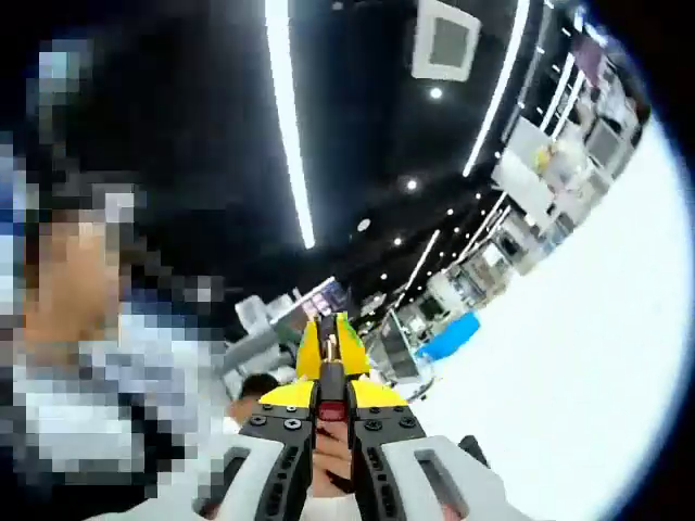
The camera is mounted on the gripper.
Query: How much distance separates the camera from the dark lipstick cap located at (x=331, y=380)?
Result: 0.12 meters.
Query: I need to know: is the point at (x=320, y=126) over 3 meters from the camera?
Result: No.
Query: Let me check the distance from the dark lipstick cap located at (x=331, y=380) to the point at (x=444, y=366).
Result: 0.72 meters.
